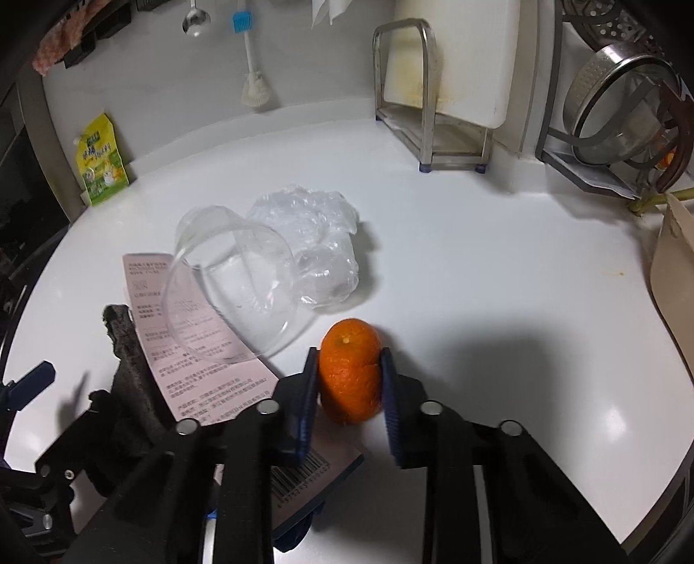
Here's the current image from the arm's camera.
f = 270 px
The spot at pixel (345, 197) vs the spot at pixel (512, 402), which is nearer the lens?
Pretty sure it's the spot at pixel (512, 402).
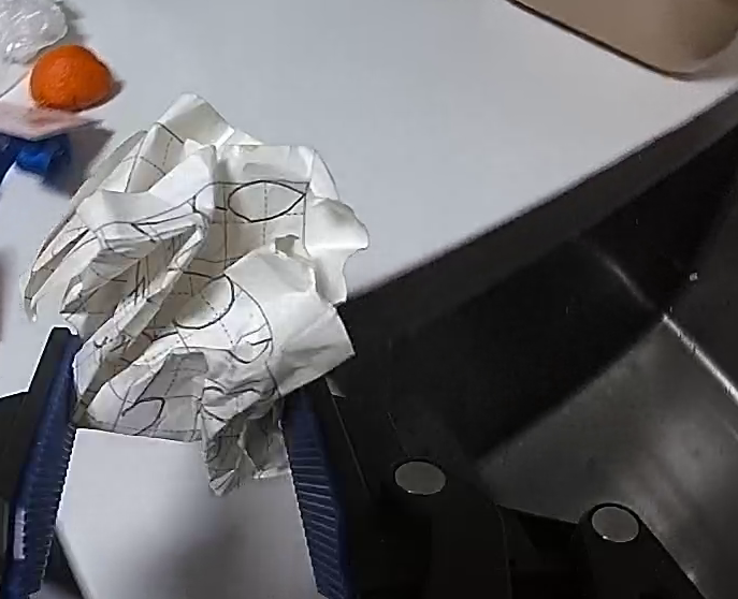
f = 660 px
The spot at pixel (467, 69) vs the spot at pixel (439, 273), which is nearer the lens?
Pretty sure it's the spot at pixel (439, 273).
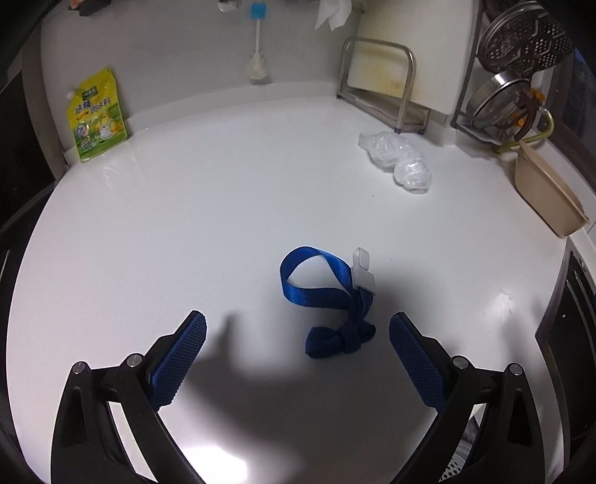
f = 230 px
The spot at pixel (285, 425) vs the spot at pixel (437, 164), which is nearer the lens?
Pretty sure it's the spot at pixel (285, 425).
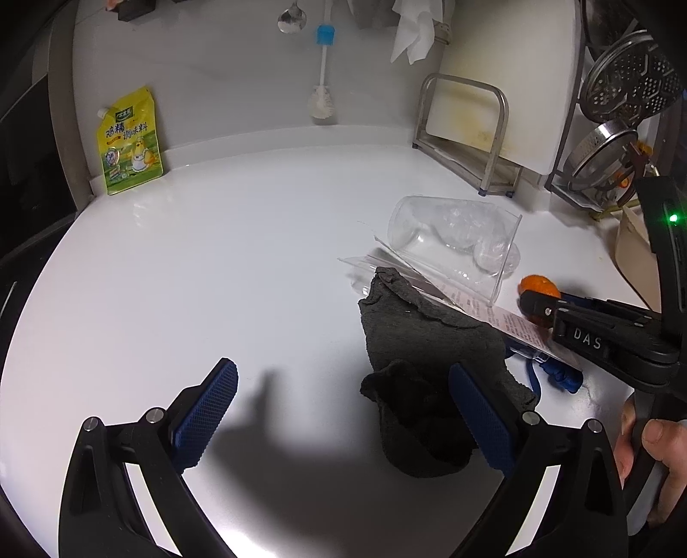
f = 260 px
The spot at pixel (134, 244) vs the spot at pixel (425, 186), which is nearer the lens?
Pretty sure it's the spot at pixel (134, 244).
